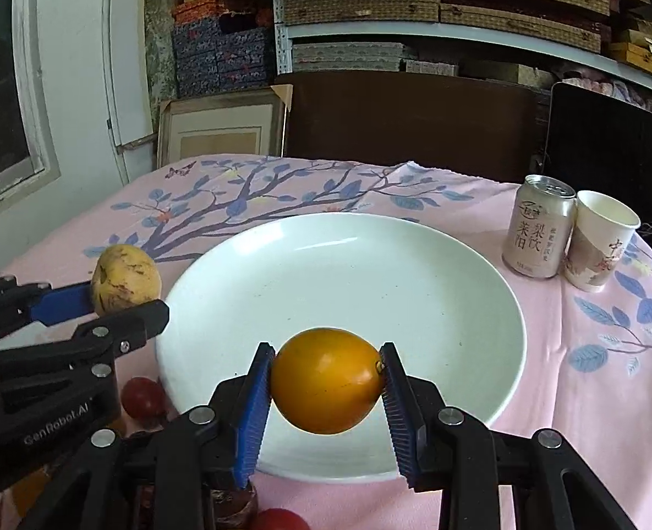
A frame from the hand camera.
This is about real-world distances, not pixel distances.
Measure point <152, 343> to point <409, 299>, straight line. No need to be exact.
21cm.

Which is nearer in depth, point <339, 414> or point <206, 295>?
Point <339, 414>.

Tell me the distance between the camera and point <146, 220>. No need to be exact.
43cm.

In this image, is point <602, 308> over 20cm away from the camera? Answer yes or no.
Yes.

